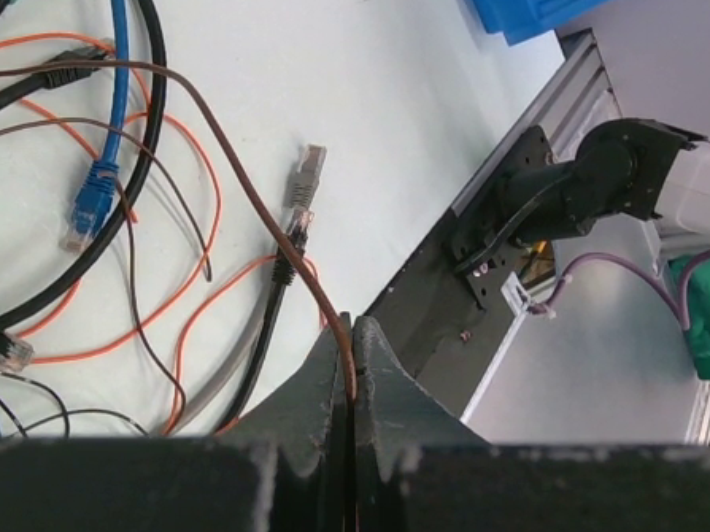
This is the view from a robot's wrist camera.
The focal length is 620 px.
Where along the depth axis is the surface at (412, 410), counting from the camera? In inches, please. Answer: 3.5
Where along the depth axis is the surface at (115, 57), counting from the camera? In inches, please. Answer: 11.4
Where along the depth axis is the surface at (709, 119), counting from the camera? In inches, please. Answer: 27.9
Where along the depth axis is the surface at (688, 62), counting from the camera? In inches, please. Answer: 26.9
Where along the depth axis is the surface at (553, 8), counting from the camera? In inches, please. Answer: 20.2
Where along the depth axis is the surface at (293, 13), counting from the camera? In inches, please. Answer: 15.2
